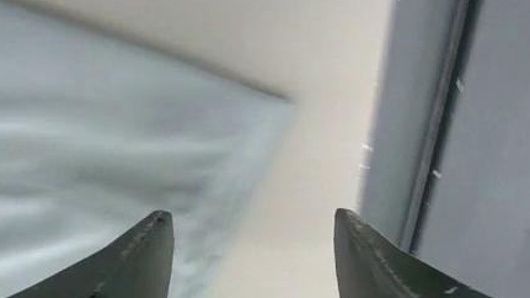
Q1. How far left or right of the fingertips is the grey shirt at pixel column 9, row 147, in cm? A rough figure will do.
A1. Left by 14 centimetres

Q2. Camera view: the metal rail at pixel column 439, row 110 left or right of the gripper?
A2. Right

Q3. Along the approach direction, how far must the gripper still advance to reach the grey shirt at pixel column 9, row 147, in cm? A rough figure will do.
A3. 10 centimetres

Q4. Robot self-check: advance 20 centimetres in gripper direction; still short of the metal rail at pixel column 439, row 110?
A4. No

